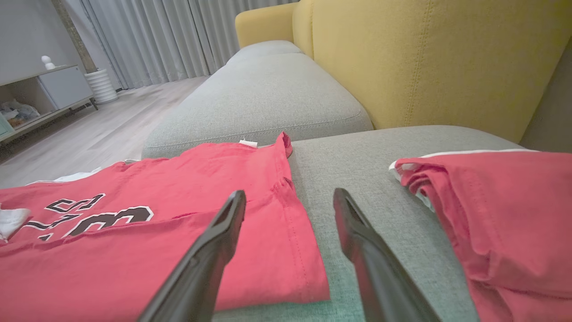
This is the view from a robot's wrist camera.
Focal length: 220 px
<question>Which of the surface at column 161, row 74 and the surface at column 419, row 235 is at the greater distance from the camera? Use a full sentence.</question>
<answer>For the surface at column 161, row 74 versus the surface at column 419, row 235, the deeper object is the surface at column 161, row 74.</answer>
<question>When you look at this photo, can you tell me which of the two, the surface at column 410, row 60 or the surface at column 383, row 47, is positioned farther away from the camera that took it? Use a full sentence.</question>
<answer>Looking at the surface at column 410, row 60 and the surface at column 383, row 47, the one further back is the surface at column 383, row 47.</answer>
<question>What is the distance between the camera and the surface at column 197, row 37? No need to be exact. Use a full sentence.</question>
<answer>The surface at column 197, row 37 lies at roughly 284cm from the camera.</answer>
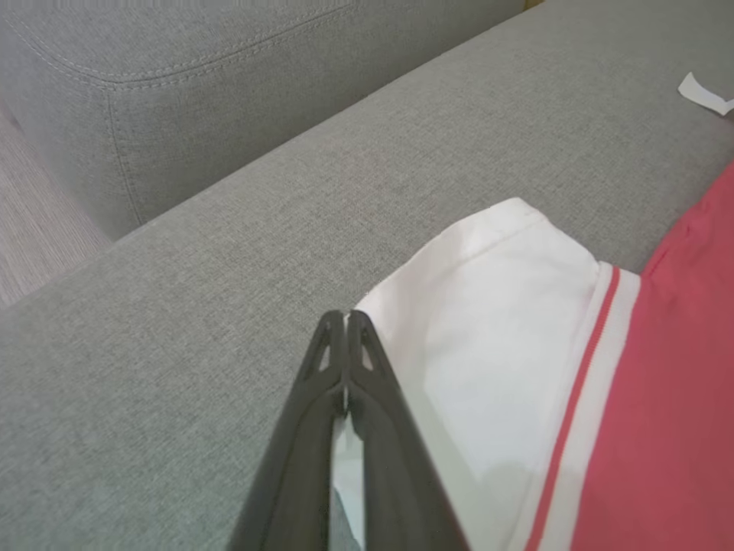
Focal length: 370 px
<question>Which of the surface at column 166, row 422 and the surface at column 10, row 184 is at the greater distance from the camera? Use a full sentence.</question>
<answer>For the surface at column 166, row 422 versus the surface at column 10, row 184, the deeper object is the surface at column 10, row 184.</answer>
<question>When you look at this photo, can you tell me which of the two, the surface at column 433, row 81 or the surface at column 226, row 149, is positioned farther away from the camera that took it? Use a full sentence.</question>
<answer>Looking at the surface at column 433, row 81 and the surface at column 226, row 149, the one further back is the surface at column 226, row 149.</answer>
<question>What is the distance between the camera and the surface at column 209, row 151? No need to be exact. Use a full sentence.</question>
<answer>The surface at column 209, row 151 lies at roughly 28cm from the camera.</answer>
